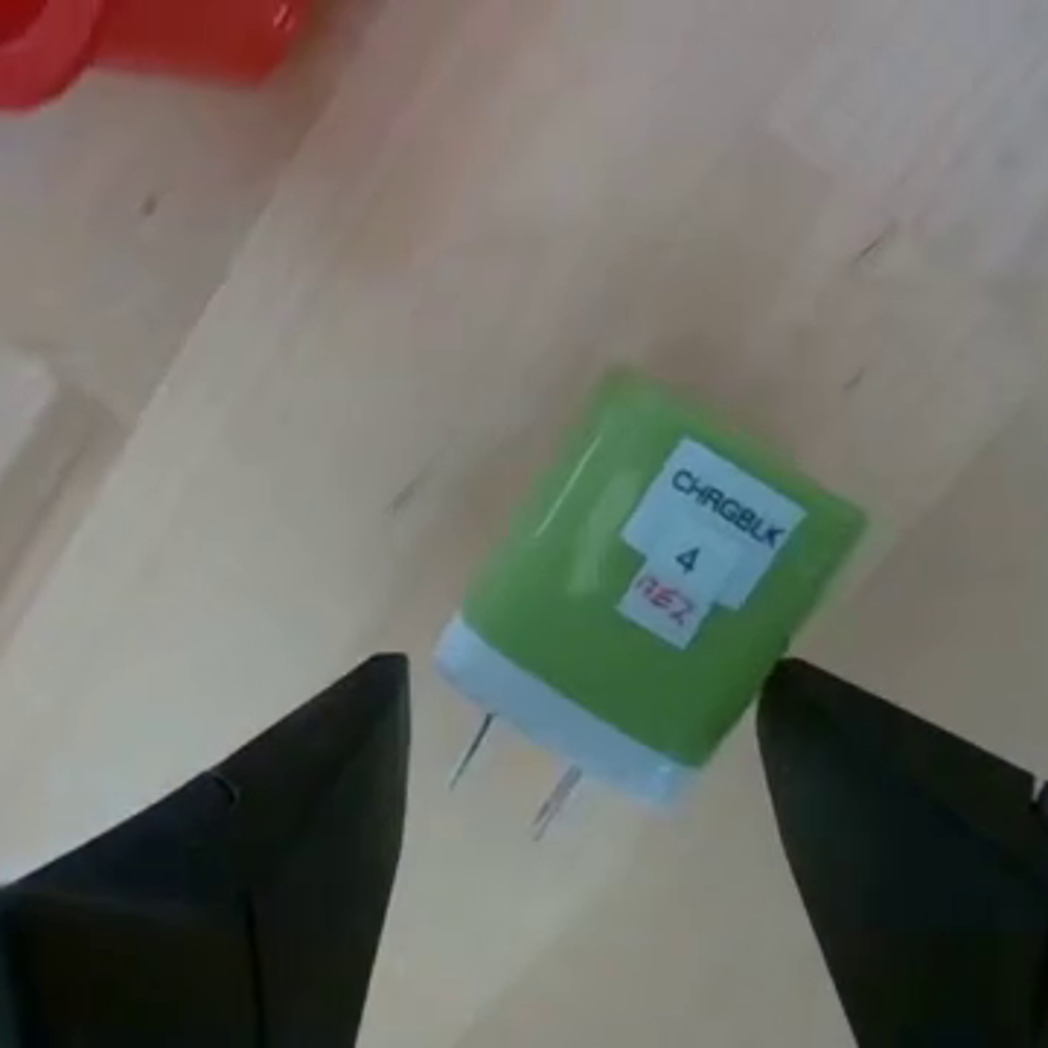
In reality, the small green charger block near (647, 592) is 3.0 cm wide.
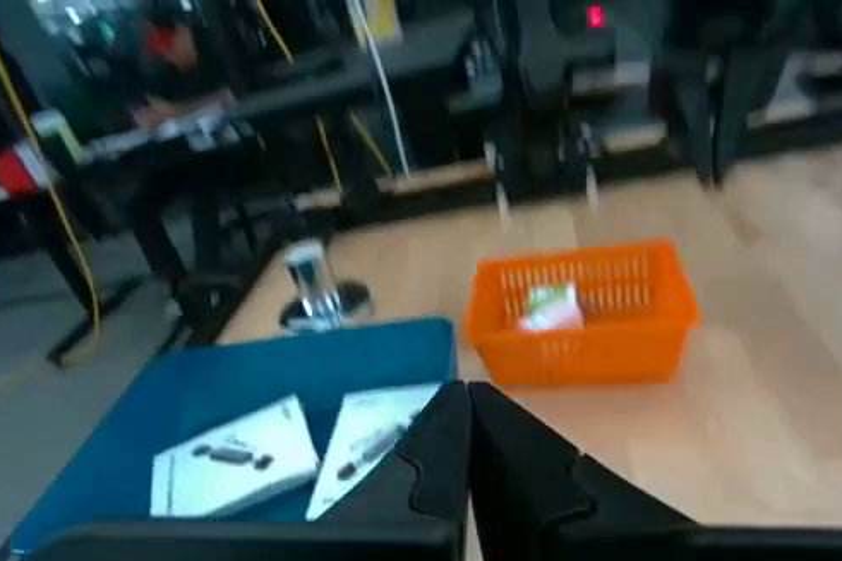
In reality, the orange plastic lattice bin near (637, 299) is 15.2 cm wide.
